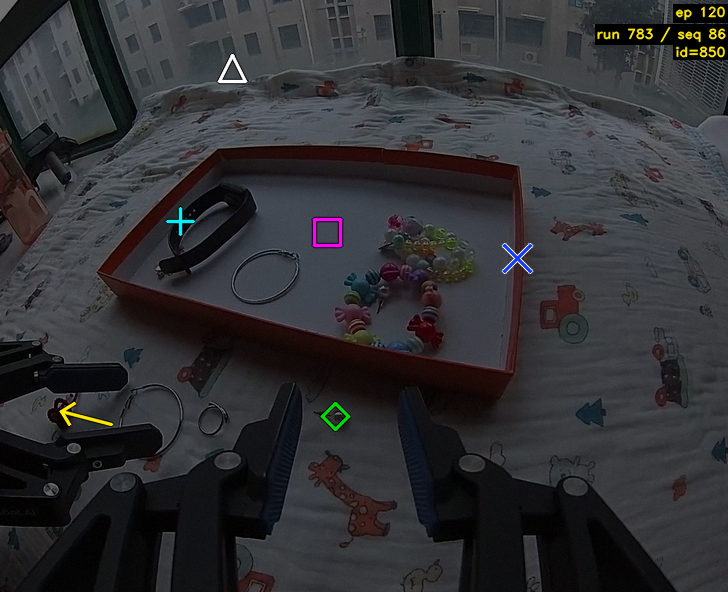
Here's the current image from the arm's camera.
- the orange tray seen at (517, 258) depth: 20 centimetres
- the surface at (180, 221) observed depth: 28 centimetres
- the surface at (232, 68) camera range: 51 centimetres
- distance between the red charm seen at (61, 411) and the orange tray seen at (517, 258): 32 centimetres
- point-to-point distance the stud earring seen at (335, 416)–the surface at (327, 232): 15 centimetres
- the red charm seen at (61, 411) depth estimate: 17 centimetres
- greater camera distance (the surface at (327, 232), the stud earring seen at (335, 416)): the surface at (327, 232)
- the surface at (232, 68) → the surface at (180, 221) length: 42 centimetres
